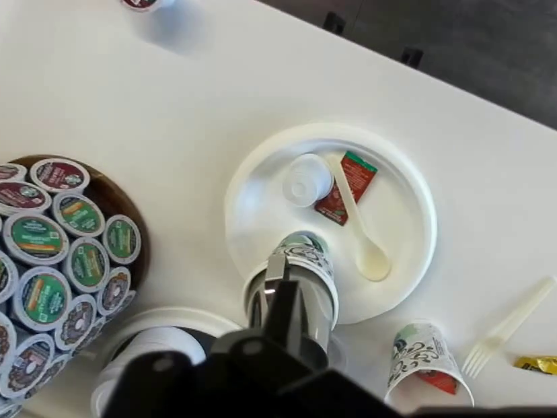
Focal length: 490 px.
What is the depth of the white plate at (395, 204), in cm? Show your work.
Actual size ≈ 22.4 cm
Edge pixels: (236, 171), (428, 264)
Size in pixels = √((428 − 236)² + (264 − 171)²) = 213 px
Distance = focal length × actual size / size in pixels = 490 × 22.4 / 213 = 51.5 cm
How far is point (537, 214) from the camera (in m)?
0.517
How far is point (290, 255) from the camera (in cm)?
44.4
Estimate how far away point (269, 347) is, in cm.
11.6
